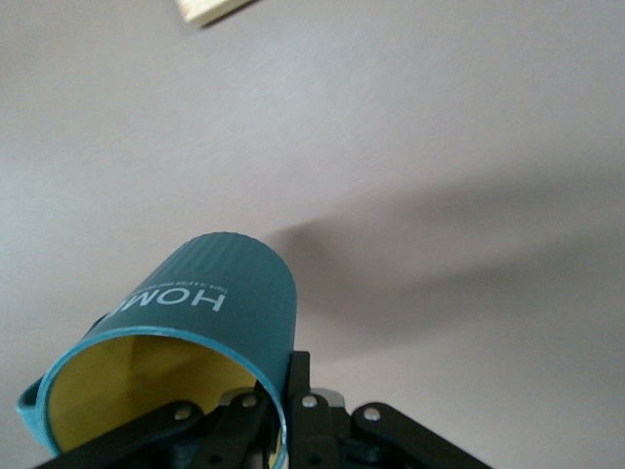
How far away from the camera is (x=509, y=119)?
24.5 cm

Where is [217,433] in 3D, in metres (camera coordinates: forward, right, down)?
(0.098, -0.026, 0.052)

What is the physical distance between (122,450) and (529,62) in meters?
0.284

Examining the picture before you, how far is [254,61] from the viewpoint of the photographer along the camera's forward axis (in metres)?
0.265

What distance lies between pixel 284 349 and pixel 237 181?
17.6cm

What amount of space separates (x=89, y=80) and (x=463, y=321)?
1.122ft

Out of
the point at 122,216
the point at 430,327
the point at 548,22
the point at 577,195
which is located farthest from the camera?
the point at 122,216

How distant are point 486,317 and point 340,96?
0.193m

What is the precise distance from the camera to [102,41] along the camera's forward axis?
0.925ft

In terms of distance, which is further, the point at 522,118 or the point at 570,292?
the point at 570,292

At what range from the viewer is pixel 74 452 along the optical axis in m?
0.094

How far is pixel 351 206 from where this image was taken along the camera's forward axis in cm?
27.8

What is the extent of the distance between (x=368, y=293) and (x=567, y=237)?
0.469ft

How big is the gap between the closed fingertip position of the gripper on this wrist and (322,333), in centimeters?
14.6

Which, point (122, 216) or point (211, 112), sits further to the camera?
point (122, 216)

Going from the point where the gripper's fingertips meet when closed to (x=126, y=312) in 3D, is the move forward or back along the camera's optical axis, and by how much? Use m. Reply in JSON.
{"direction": "back", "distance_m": 0.042}

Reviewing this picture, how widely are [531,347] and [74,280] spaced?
1.262 feet

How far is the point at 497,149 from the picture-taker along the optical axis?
25.1cm

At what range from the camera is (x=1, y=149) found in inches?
12.57

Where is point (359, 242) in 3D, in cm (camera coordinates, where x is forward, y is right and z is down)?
(28.3, 3.4, 0.5)

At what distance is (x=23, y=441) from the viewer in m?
0.397

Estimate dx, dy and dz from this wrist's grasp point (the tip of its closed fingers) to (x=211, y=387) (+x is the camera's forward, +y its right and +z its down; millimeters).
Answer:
(31, -43, 18)

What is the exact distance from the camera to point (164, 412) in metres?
0.109

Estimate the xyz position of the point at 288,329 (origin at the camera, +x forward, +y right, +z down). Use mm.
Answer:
(154, -11, 38)

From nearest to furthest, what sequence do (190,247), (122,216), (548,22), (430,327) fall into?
(190,247)
(548,22)
(430,327)
(122,216)

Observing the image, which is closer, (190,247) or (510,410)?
(190,247)

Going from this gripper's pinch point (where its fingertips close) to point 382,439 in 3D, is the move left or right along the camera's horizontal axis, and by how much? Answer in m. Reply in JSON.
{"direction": "right", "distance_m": 0.029}
